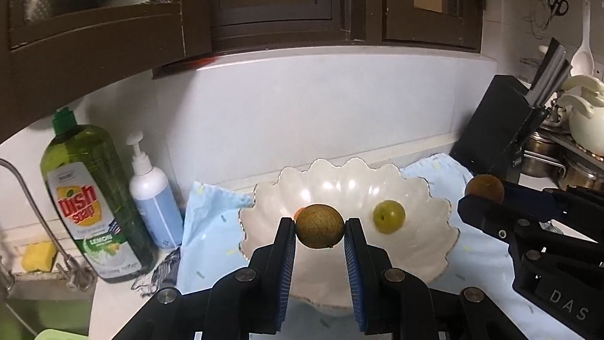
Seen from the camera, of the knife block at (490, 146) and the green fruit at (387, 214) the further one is the knife block.
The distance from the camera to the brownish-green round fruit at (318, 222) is 11.3 centimetres.
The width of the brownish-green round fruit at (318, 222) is 2.2 centimetres.
